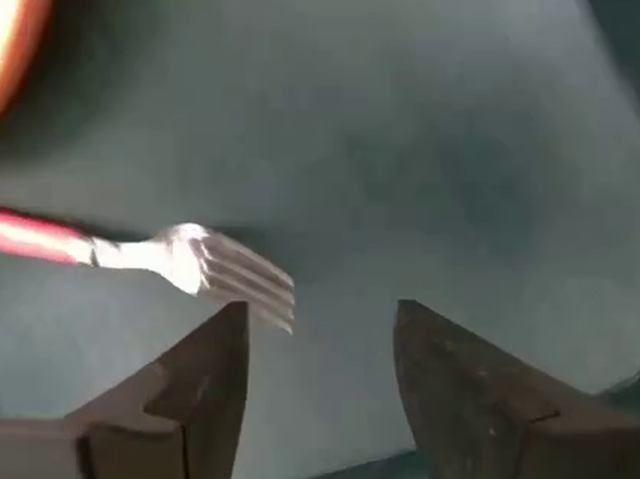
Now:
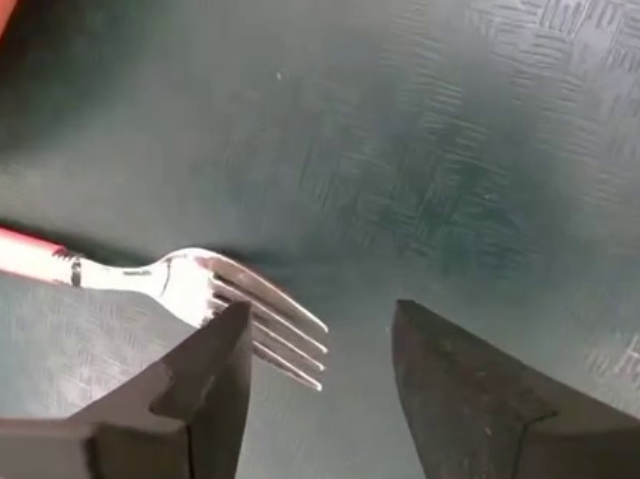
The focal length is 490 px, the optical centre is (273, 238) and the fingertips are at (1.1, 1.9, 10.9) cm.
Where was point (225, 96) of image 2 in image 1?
[224, 89]
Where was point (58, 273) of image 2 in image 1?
[79, 256]
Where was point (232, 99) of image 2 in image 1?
[232, 92]
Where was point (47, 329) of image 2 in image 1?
[72, 307]
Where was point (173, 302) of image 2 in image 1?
[176, 276]
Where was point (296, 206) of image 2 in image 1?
[290, 186]
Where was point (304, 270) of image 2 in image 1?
[290, 240]
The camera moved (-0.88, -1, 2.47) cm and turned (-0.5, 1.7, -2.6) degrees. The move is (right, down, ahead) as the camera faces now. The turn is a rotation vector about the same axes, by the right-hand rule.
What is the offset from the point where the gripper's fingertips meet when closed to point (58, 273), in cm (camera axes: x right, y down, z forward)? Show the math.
Match in image 1: (79, 256)
Lens distortion: small
Corrected for the turn = (79, 256) rotated by (0.5, -1.7, 2.6) degrees = (61, 243)
Disparity in y = 243 - 273 = -30 px
Pixels from centre = 243 - 238 = 5 px
Depth = (focal length * move down - pixels from centre * move ahead) / disparity = (490 * (-1) - 5 * 2.47) / (-30) = (-490 - 12.35) / (-30) = -502.35 / (-30) = 16.7 cm
Right of the camera = (x - centre x) * depth / focal length = (58 - 273) * 16.7 / 490 = -7.3 cm
Down from the camera = (y - centre y) * depth / focal length = (273 - 238) * 16.7 / 490 = 1.2 cm
Offset = (right, down, depth) - fingertips = (-7.3, 1.2, 16.7) - (1.1, 1.9, 10.9) = (-8.4, -0.7, 5.8) cm
Is that point where the fingertips would close? no
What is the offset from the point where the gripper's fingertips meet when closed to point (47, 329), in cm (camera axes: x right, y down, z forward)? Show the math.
Match in image 1: (72, 307)
Lens distortion: small
Corrected for the turn = (72, 307) rotated by (0.5, -1.7, 2.6) degrees = (52, 294)
Disparity in y = 294 - 329 = -35 px
Pixels from centre = 294 - 238 = 56 px
Depth = (focal length * move down - pixels from centre * move ahead) / disparity = (490 * (-1) - 56 * 2.47) / (-35) = (-490 - 138.32) / (-35) = -628.32 / (-35) = 18.0 cm
Right of the camera = (x - centre x) * depth / focal length = (47 - 273) * 18.0 / 490 = -8.3 cm
Down from the camera = (y - centre y) * depth / focal length = (329 - 238) * 18.0 / 490 = 3.3 cm
Offset = (right, down, depth) - fingertips = (-8.3, 3.3, 18.0) - (1.1, 1.9, 10.9) = (-9.4, 1.4, 7.1) cm
Is that point where the fingertips would close? no
